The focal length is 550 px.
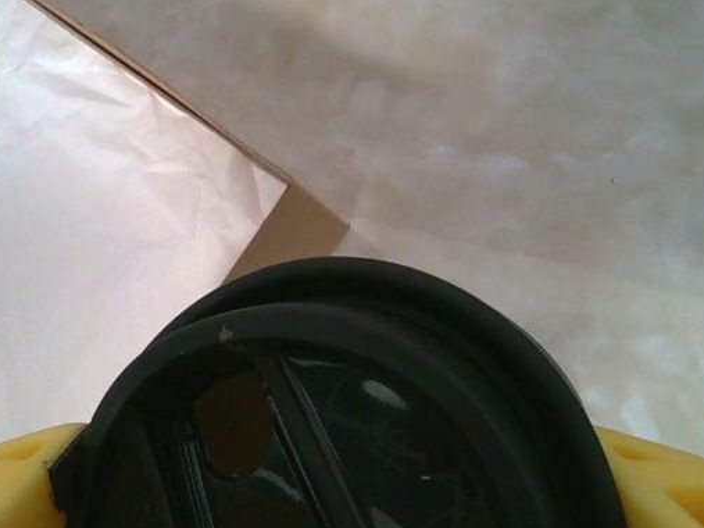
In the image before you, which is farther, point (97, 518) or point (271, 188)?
point (271, 188)

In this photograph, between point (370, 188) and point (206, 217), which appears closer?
point (206, 217)

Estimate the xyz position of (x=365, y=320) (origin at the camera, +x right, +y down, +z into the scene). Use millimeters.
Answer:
(2, 7, 70)

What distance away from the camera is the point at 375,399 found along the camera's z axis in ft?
0.232

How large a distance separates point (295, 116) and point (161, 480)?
0.171 metres

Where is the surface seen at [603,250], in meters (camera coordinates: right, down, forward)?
(0.082, -0.004, 0.182)

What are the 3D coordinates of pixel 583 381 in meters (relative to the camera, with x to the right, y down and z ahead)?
(0.073, 0.037, 0.177)

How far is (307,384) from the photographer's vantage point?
73 millimetres

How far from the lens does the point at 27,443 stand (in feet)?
0.269

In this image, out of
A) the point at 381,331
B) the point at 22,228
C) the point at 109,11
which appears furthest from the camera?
the point at 109,11

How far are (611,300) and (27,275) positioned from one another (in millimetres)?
210

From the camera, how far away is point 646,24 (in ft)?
0.622

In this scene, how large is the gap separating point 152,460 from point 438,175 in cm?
15.0

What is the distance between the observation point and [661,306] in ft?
0.573

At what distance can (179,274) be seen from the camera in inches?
7.22

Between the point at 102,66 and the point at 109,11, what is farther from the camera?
the point at 109,11

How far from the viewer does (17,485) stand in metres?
0.070

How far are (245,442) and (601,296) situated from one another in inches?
5.53

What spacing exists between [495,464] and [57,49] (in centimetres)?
23.5

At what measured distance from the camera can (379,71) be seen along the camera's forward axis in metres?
0.215

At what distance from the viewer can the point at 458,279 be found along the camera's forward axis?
7.60 inches

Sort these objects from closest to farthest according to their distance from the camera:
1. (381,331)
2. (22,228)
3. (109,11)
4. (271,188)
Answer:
(381,331)
(271,188)
(22,228)
(109,11)

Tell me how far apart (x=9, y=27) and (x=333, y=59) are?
0.476ft
